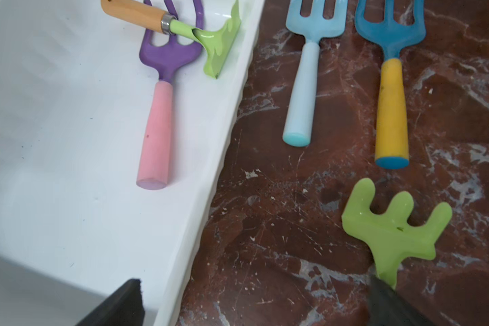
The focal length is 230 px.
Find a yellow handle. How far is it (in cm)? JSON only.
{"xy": [391, 143], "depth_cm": 19.3}
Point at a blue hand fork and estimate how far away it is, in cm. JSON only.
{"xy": [393, 35], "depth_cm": 24.1}
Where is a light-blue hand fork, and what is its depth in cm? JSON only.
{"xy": [312, 27], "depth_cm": 25.2}
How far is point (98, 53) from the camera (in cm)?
27.2
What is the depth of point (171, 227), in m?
0.21
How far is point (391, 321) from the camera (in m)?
0.08
